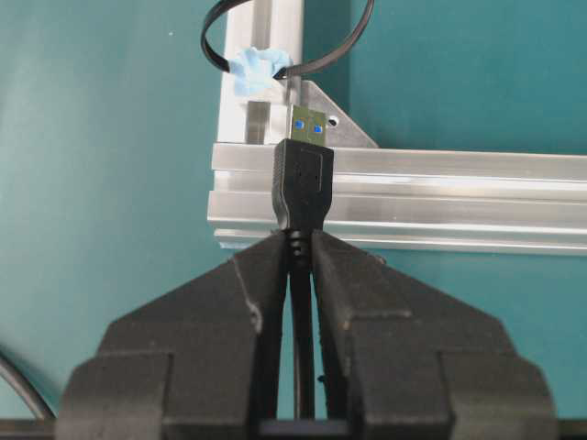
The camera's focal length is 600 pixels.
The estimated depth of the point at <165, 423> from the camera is 6.3 cm.
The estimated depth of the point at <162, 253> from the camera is 23.1 cm.
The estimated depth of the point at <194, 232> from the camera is 23.3 cm.
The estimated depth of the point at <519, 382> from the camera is 6.8 cm.
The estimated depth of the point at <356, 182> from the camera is 21.1 cm.
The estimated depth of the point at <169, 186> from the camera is 24.0 cm.
